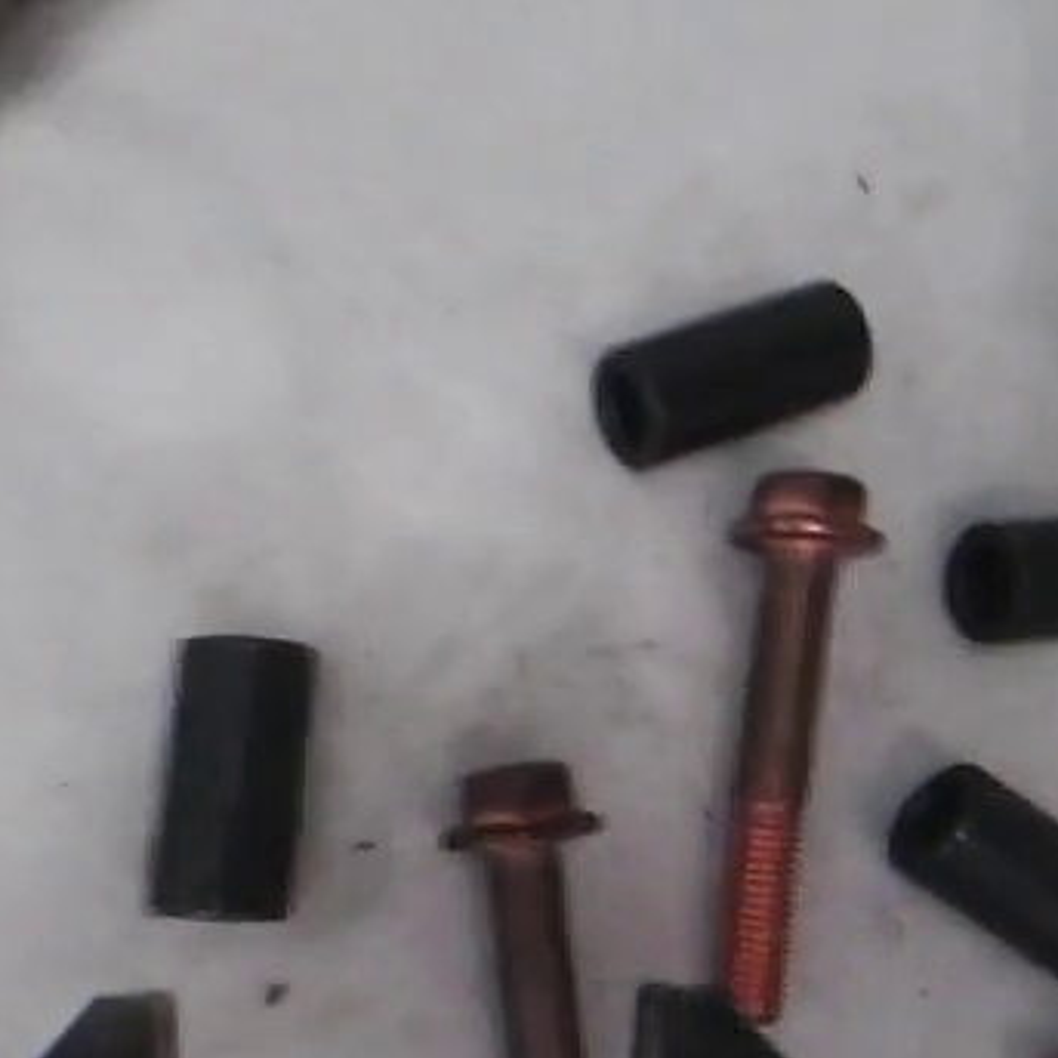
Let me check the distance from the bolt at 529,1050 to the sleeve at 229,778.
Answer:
2.0 in.
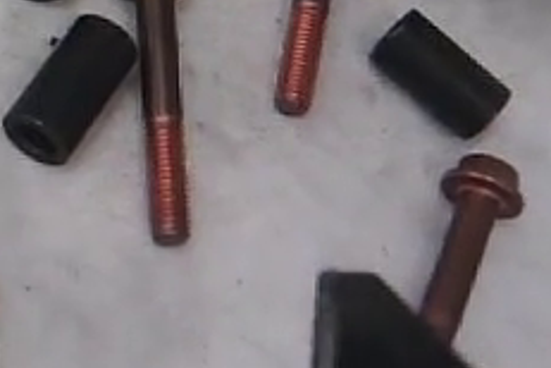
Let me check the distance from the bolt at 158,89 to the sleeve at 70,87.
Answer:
0.9 in.
